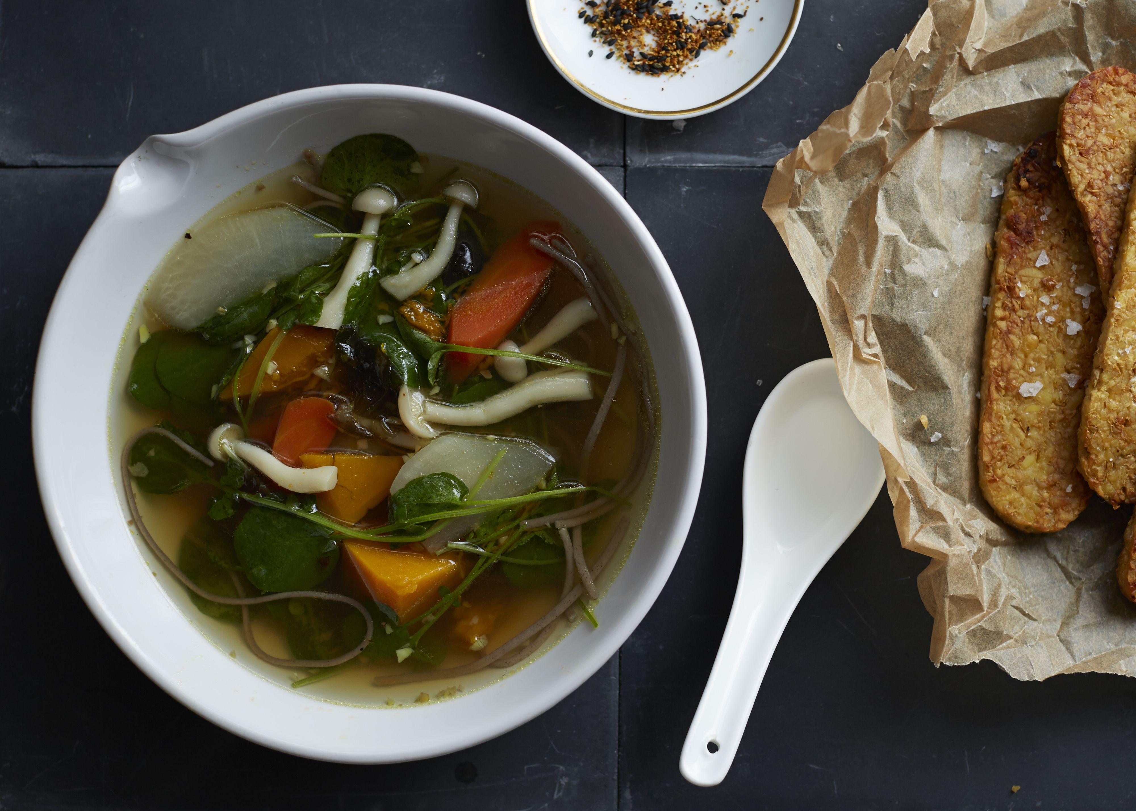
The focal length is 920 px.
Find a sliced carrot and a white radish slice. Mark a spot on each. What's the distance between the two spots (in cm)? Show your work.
Sliced carrot: pixel (498, 298), depth ~ 28.6 cm
White radish slice: pixel (234, 263), depth ~ 27.7 cm
Offset across the image ~ 7.9 cm
Depth offset = 28.6 - 27.7 = 0.9 cm
Straight-line distance = sqrt(offset across the image**2 + depth offset**2) = sqrt(7.9**2 + 0.9**2) = 8.0 cm
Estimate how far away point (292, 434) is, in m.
0.281
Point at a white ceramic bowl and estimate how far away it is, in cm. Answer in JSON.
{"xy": [88, 417], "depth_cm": 26.6}
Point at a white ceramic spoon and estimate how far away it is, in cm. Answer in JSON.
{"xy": [781, 542], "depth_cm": 29.9}
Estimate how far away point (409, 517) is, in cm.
27.2
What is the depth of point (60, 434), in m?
0.255
